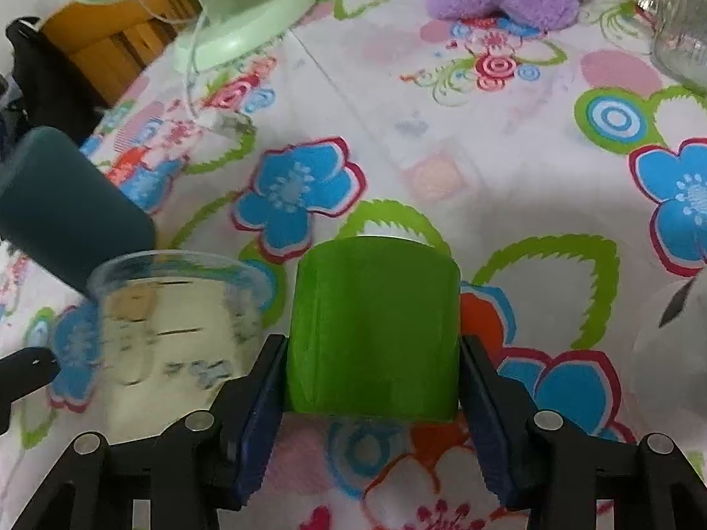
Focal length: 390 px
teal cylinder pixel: (69, 212)
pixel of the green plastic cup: (374, 328)
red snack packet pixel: not in view
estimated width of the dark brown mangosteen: no dark brown mangosteen visible
